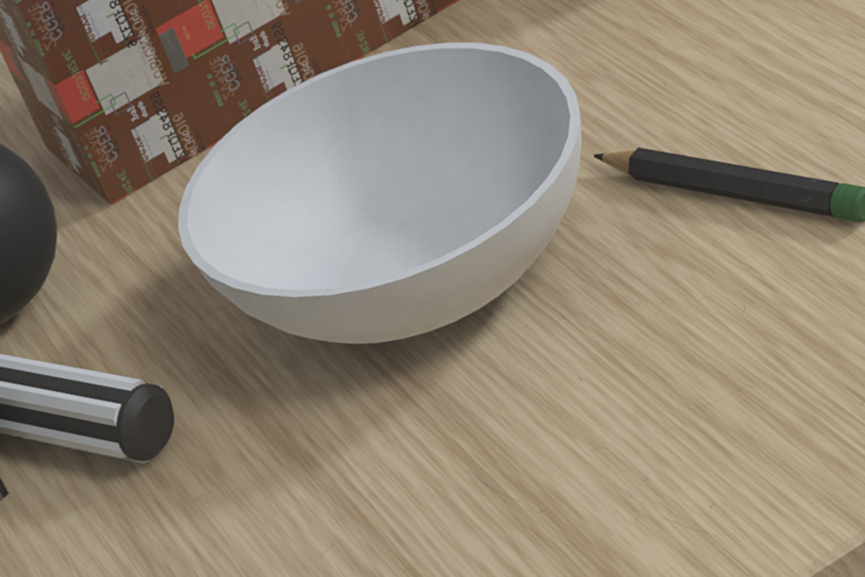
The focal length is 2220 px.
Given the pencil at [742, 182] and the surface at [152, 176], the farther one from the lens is the surface at [152, 176].
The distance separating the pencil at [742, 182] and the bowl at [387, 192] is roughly 12.2 cm.
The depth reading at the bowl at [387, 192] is 73.2 cm.
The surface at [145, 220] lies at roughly 77.8 cm from the camera.
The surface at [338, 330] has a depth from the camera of 64.7 cm.
